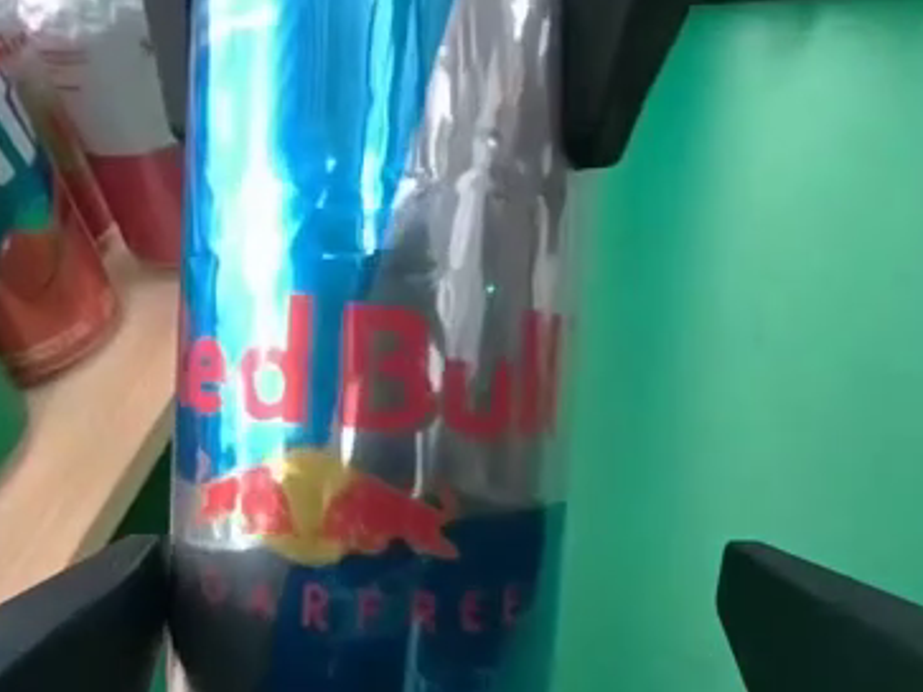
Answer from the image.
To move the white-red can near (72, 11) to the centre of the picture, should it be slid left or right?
Right
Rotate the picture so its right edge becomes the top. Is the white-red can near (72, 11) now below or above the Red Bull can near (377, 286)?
Below
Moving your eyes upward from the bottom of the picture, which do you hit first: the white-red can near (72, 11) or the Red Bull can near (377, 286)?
The Red Bull can
